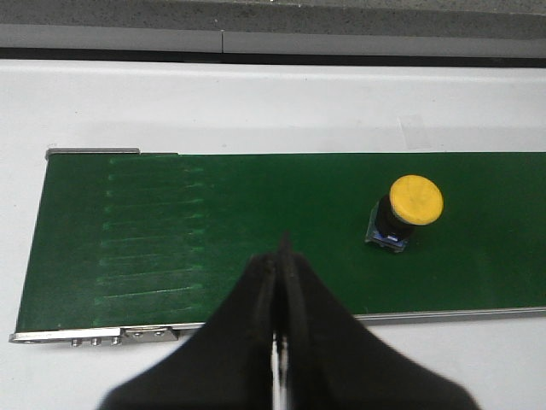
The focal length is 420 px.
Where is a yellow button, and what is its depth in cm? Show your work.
Location: (415, 198)
Edge pixels: (390, 200), (442, 200)
Apparent span = 442 - 390 = 52 px
Real span: about 3.7 cm
Distance from the camera = focal length * real span / apparent span = 420 * 3.7 / 52 = 29.9 cm
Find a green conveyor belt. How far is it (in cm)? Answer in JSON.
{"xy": [145, 238], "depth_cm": 34.3}
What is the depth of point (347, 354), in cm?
6.7
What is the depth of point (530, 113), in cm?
52.8
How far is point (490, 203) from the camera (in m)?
0.387
